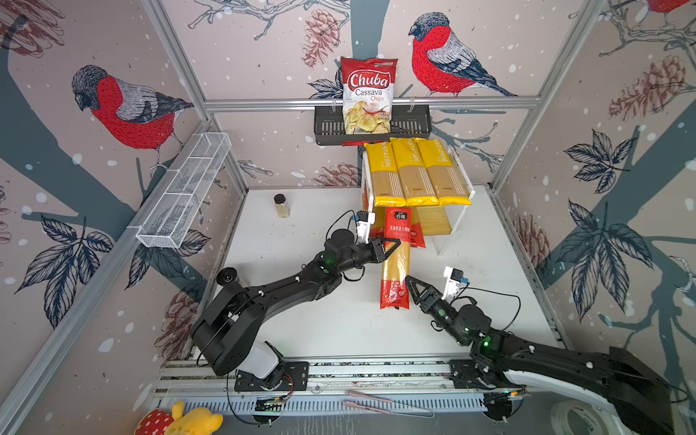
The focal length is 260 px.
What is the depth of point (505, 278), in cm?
94.8
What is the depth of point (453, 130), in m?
1.067
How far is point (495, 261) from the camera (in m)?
0.987
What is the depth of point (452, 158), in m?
0.819
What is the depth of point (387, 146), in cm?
85.9
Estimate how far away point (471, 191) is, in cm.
72.9
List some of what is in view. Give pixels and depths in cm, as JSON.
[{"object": "small spice jar black lid", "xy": [283, 209], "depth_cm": 108.9}, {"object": "Chuba cassava chips bag", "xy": [363, 115], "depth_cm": 89.0}]
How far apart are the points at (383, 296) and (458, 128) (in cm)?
73.5
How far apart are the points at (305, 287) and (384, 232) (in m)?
0.287
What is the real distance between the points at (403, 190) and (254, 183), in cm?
81.2
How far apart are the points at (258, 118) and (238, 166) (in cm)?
27.0
